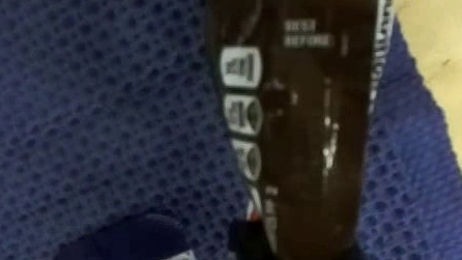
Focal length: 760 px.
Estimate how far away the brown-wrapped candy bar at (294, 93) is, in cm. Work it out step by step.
Physical span ≈ 2.7 cm
Edges: (216, 78), (370, 109)
Apparent span = √((370 - 216)² + (109 - 78)²) = 157 px
Distance from the camera = focal length × physical span / apparent span = 760 × 2.7 / 157 = 13.1 cm
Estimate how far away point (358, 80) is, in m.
0.128
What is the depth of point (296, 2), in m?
0.122
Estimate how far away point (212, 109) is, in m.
0.216
